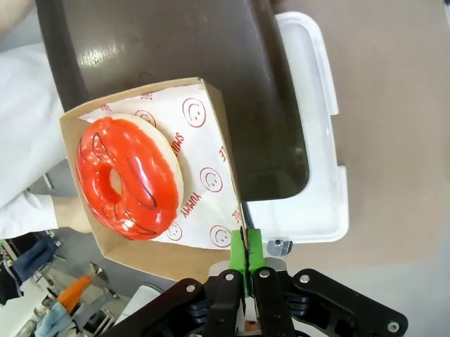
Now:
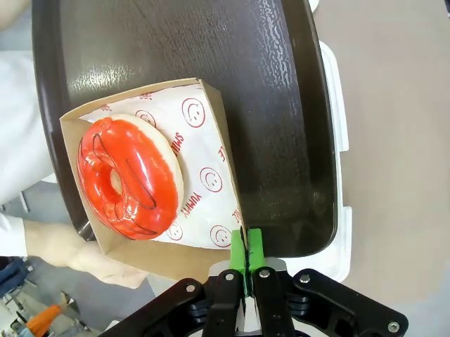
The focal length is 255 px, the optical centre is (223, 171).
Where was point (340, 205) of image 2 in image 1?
[334, 165]
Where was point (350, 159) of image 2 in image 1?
[342, 119]
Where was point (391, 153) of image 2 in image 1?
[381, 116]
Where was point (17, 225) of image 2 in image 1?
[46, 202]
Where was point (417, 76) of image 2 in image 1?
[404, 42]
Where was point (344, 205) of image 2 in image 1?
[338, 164]
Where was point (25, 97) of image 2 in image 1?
[41, 88]
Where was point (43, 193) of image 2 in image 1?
[65, 168]
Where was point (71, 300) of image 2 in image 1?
[99, 270]
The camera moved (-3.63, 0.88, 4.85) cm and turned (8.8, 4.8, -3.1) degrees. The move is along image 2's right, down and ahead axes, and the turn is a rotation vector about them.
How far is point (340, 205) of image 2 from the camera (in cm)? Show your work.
Same point in image 1: (334, 165)
Lens distortion: too large to triangulate
Depth ≈ 40.3 cm
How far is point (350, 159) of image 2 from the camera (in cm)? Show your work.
Same point in image 1: (342, 119)
Lens distortion: too large to triangulate
Depth ≈ 39.1 cm
